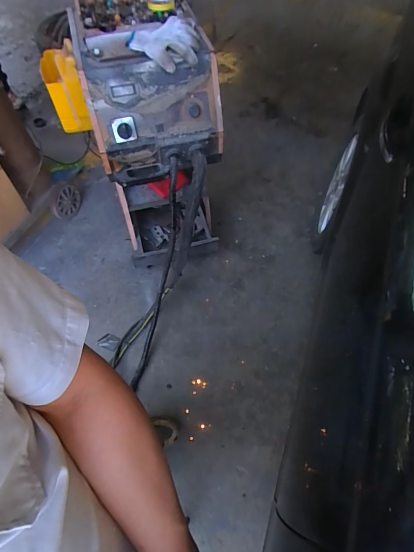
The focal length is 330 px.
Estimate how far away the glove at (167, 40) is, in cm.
86.9
